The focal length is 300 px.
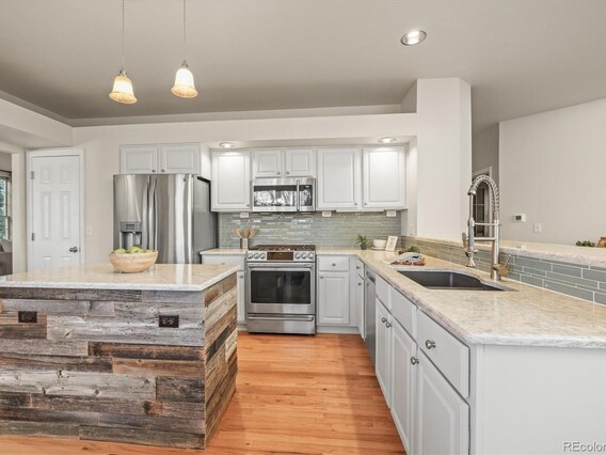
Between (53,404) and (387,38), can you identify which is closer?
(53,404)

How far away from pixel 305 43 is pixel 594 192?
4216 mm

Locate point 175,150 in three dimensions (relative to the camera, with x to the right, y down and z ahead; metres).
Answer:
(-1.56, -0.94, 3.54)

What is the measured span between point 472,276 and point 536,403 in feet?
3.61

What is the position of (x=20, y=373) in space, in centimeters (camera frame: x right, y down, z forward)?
(-163, 84, 163)

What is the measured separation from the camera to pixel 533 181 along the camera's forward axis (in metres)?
4.59

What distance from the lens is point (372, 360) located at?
255 centimetres

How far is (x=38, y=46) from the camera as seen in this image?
2.52 m

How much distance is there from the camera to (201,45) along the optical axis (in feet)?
8.49

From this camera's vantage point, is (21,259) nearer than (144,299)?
No

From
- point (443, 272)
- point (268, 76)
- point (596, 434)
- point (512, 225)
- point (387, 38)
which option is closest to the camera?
point (596, 434)

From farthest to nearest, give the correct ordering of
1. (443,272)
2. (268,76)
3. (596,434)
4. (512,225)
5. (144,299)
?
(512,225), (268,76), (443,272), (144,299), (596,434)

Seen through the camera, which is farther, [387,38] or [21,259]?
[21,259]

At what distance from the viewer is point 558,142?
14.3 feet

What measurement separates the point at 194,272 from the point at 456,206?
286 centimetres

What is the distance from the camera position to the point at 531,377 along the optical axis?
895 millimetres

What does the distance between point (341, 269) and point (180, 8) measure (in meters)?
2.77

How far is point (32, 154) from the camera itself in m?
3.62

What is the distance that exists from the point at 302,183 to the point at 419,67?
171cm

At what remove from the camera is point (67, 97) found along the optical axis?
11.5 feet

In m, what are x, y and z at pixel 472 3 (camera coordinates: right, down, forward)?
(1.23, -1.63, 2.23)

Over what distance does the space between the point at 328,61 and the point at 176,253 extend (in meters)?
2.57

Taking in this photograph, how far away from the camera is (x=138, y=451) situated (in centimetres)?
158
